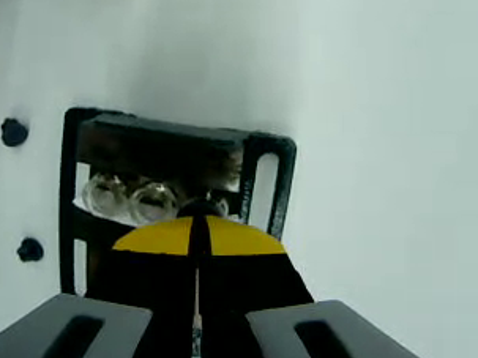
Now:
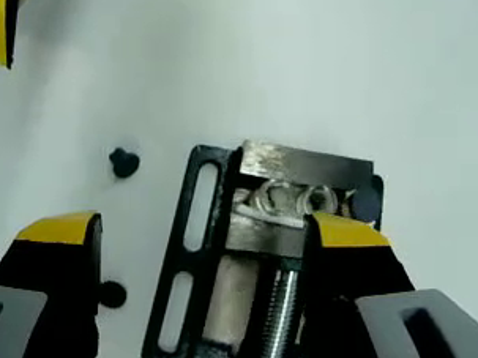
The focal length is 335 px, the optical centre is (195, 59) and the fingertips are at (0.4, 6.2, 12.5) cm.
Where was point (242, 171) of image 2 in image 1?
[79, 159]
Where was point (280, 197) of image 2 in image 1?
[109, 195]
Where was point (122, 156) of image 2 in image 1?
[12, 126]
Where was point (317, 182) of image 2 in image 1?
[161, 177]
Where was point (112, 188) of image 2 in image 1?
[12, 155]
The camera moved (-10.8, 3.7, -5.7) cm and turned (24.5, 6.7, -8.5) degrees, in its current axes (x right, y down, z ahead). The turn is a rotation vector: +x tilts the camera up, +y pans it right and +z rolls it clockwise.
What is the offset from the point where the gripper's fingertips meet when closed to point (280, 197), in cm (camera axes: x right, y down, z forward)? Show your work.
Match in image 1: (109, 195)
Lens distortion: large, but it mostly cancels out here
Corrected for the turn = (109, 195) rotated by (-24.5, -6.7, 8.5) degrees = (-14, 401)
Parallax in x = -14 − 280 = -294 px
Pixels from centre = -14 − 195 = -209 px
Depth = (focal length × move right − pixels from centre × move ahead) ÷ parallax = (335 × (-10.8) − (-209) × (-5.7)) ÷ (-294) = (-3618 − 1191.3) ÷ (-294) = -4809.3 ÷ (-294) = 16.4 cm
Right of the camera ≈ 4.5 cm
Down from the camera ≈ 7.4 cm
Offset = (right, down, depth) − fingertips = (4.5, 7.4, 16.4) − (0.4, 6.2, 12.5) = (4.1, 1.2, 3.9) cm
Between the fingers? no
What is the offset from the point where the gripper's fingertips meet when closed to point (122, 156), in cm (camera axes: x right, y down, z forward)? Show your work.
Match in image 1: (12, 126)
Lens distortion: too large to triangulate
Depth ≈ 20.1 cm
Right of the camera ≈ -4.6 cm
Down from the camera ≈ 6.1 cm
Offset = (right, down, depth) − fingertips = (-4.6, 6.1, 20.1) − (0.4, 6.2, 12.5) = (-5.0, -0.1, 7.6) cm
Between the fingers? no
